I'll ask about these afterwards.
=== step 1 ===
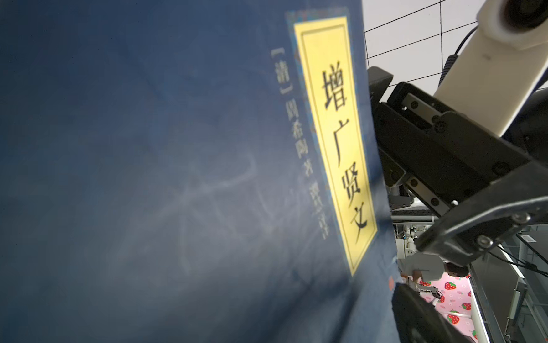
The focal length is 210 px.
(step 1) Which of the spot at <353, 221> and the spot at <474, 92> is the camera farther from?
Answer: The spot at <474, 92>.
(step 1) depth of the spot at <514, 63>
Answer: 10.5 cm.
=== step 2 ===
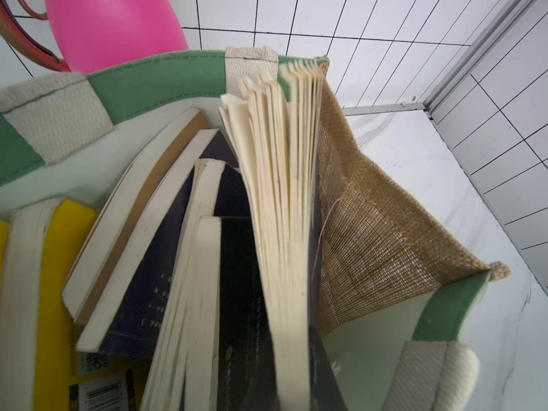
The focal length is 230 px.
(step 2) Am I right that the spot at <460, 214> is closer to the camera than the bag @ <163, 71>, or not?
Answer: No.
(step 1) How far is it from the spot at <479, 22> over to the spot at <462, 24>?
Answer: 51.4 cm.
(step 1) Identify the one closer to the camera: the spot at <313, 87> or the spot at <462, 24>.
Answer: The spot at <313, 87>.
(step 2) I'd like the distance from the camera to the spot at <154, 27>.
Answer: 14.0 cm.
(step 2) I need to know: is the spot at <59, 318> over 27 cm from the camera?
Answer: No.
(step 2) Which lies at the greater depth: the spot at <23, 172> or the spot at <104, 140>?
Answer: The spot at <104, 140>.
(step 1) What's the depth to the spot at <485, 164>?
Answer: 11.8 cm.
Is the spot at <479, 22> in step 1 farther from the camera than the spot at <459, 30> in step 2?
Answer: No.
